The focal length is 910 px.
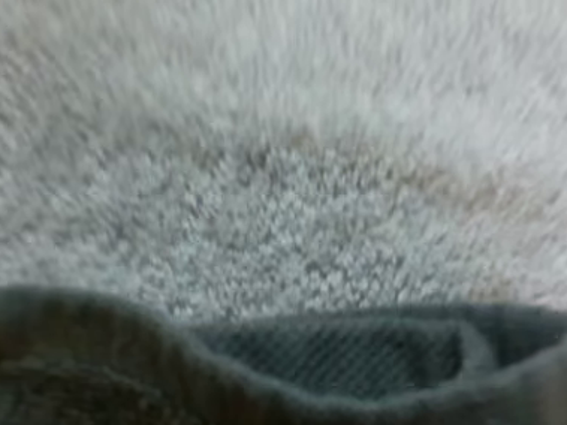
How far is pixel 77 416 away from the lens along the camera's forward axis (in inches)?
5.28

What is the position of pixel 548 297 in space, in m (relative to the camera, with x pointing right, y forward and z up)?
(0.048, 0.162, -0.015)

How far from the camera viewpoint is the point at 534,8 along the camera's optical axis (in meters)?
0.163

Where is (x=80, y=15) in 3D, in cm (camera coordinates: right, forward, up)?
(-3.5, 16.3, 3.4)

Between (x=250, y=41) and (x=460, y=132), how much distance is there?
40mm

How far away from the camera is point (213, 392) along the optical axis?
129 millimetres

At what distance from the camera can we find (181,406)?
0.130 meters

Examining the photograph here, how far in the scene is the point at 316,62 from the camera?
0.163 metres

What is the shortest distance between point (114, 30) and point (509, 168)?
0.074 m

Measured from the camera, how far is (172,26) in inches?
6.42

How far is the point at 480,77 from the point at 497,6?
1.2 centimetres

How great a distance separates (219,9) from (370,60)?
28mm

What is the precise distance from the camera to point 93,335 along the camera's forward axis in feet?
0.444

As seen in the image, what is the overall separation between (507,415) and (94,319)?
0.062m

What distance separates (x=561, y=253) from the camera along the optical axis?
0.535ft

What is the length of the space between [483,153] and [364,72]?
0.084 ft

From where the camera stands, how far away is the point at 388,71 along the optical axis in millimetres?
163

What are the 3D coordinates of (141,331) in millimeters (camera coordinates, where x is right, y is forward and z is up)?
(-21, 134, -17)
